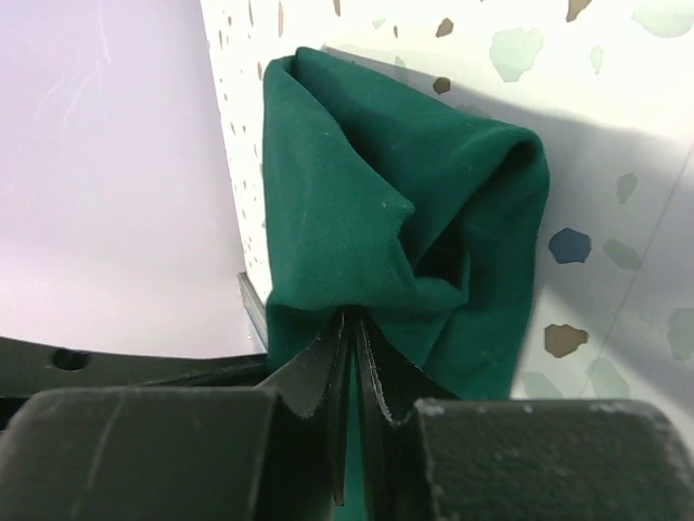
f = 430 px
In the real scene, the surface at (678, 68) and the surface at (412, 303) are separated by 9 cm, point to point.
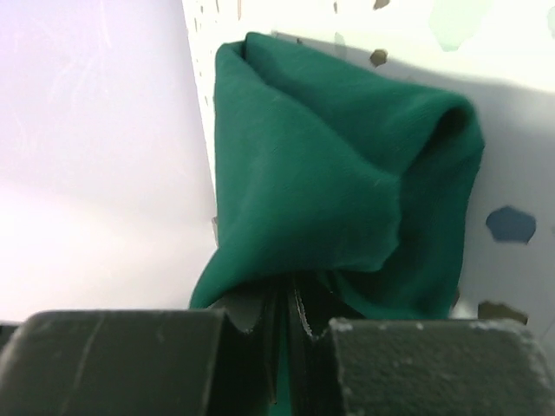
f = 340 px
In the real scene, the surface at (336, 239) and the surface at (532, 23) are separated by 7 cm, point to point.
